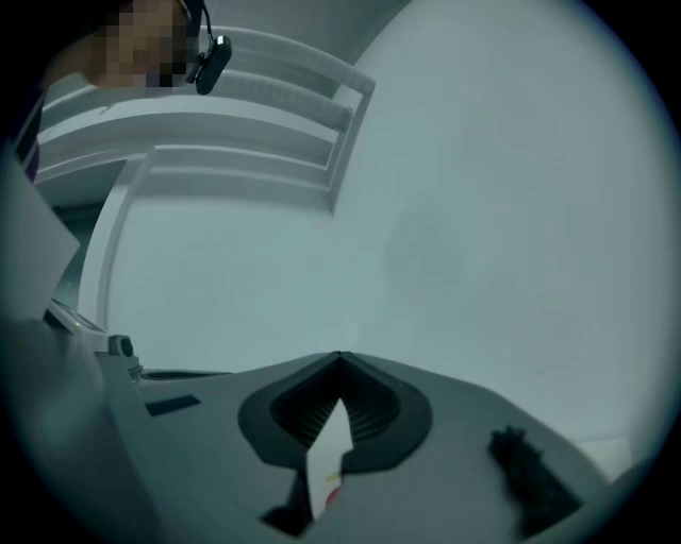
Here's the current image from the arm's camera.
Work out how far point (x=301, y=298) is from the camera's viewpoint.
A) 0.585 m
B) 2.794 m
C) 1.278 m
A
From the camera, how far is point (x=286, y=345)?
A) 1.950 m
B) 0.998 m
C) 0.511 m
C
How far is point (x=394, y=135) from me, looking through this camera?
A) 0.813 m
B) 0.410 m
B
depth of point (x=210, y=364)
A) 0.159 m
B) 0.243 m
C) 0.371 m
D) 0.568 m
C
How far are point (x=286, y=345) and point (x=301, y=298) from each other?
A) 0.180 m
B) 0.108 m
A
